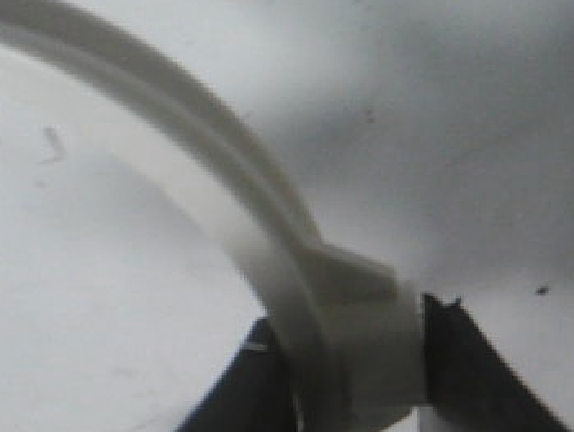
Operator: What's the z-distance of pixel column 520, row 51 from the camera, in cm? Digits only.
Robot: 15.5
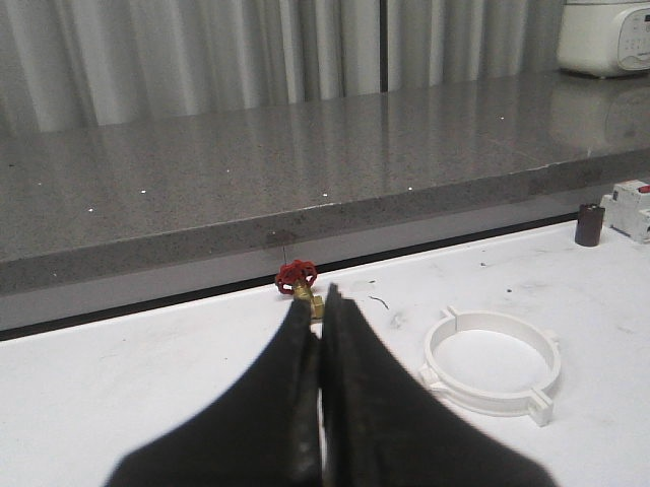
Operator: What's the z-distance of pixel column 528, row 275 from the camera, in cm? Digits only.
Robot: 61.2
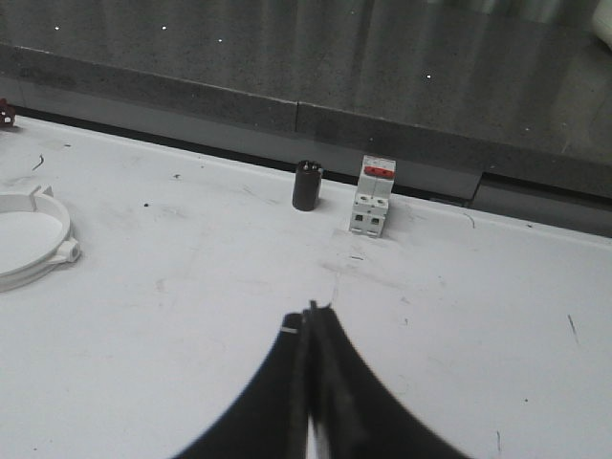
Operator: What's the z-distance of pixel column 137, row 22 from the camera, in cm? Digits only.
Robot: 69.4
